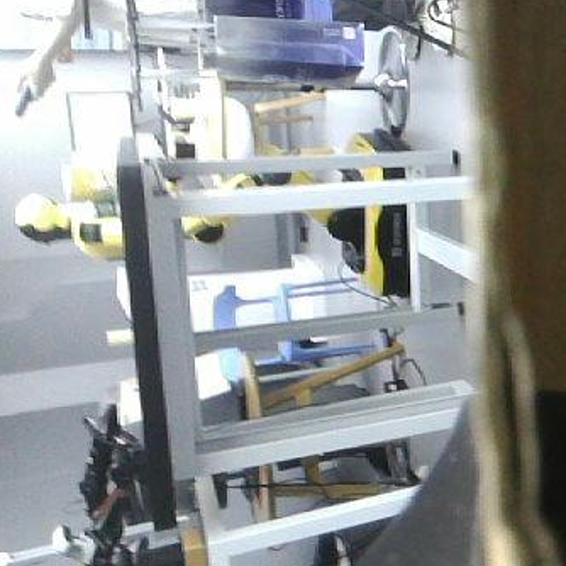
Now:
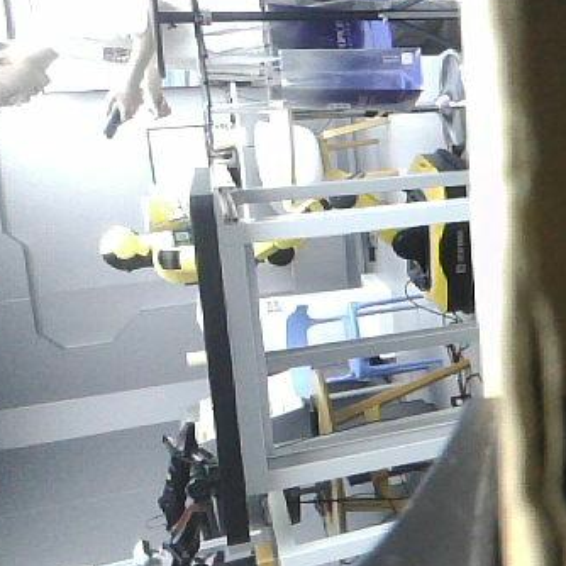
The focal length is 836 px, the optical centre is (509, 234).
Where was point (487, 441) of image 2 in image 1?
moved
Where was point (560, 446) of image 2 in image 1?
on the gripper
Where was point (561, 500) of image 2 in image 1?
on the gripper
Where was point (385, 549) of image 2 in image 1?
on the gripper
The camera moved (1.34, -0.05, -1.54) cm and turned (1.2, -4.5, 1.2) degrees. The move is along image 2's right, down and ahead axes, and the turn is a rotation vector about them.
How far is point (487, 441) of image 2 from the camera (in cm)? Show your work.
Match in image 1: it moved, so can't triangulate
Depth by eye ≈ 9.9 cm
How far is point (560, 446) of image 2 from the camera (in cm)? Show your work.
Match in image 1: it moves with the camera, so can't triangulate
Depth by eye ≈ 9.8 cm
